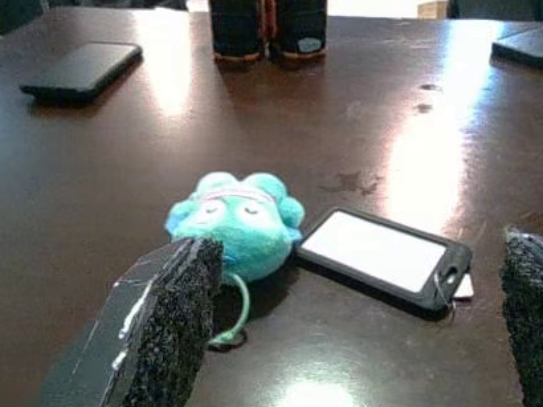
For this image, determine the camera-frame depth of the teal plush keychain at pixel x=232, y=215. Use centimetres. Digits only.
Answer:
32.6
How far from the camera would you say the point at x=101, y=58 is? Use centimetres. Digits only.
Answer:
66.4
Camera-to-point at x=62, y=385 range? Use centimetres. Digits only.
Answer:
7.1
